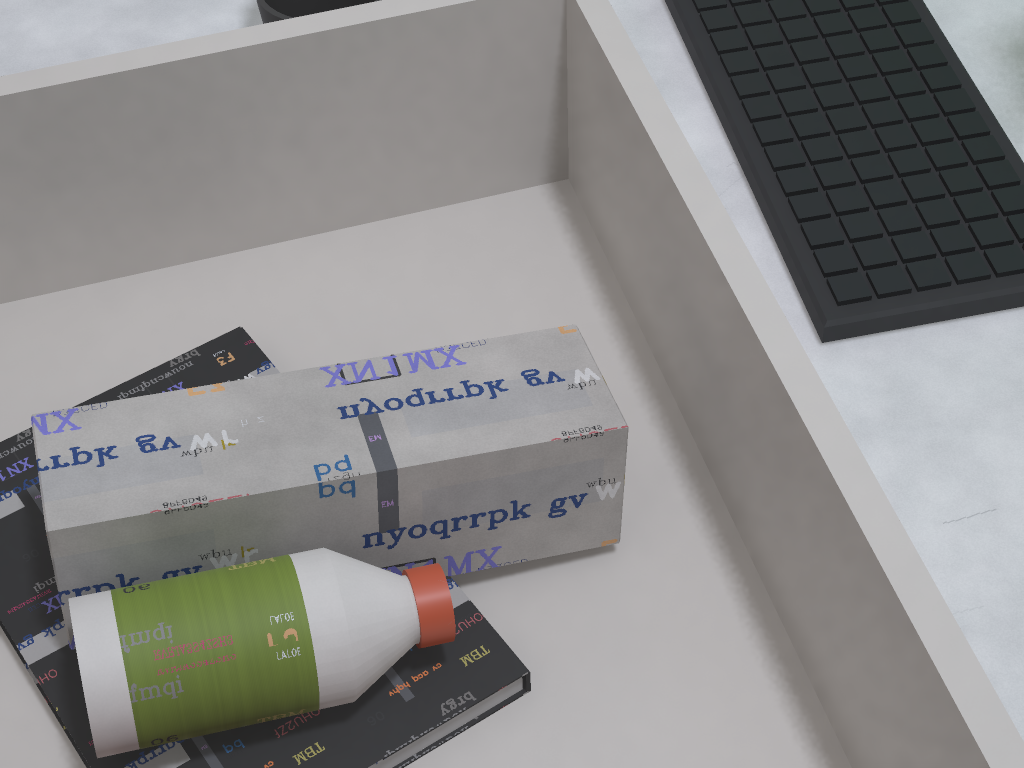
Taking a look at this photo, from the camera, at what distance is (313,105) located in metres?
0.84

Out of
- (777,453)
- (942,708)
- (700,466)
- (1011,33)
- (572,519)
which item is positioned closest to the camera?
(942,708)

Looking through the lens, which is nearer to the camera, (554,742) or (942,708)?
(942,708)

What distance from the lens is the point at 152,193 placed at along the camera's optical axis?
2.782 feet

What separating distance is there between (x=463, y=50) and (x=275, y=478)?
0.25m

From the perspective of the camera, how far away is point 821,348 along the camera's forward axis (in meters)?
0.84

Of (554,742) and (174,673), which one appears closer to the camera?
(174,673)

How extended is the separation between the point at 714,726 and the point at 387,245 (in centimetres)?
30.4

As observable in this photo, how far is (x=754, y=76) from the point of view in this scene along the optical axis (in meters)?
0.94

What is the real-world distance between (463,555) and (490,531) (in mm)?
15

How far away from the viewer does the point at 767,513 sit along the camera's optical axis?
71.7cm

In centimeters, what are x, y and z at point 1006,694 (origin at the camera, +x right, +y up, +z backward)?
(19.0, -12.0, -71.0)

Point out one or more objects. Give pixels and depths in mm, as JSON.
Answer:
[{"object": "box", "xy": [341, 466], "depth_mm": 692}]

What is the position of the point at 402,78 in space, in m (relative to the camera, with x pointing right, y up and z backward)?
(-0.050, 0.140, -0.842)

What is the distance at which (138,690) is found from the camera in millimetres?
641

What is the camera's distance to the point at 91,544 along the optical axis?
673 mm

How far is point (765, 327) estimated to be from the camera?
680 mm
